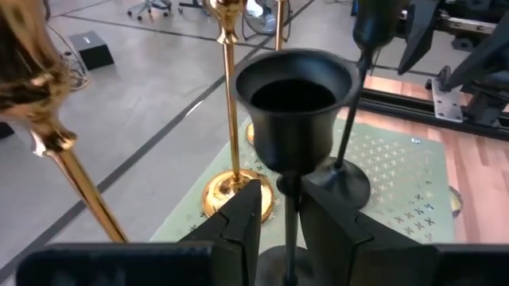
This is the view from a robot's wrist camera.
The side-to-side move that centers the gripper on the gold holder @ (34,70) is 6.4 centimetres to the left.
